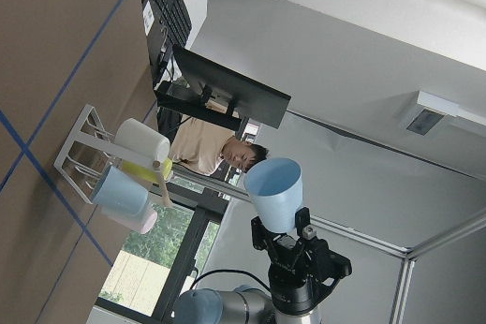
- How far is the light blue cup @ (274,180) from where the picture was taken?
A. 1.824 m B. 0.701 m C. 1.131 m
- B
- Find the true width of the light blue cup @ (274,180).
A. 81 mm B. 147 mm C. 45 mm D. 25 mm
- A
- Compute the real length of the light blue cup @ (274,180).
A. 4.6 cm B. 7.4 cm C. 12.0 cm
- C
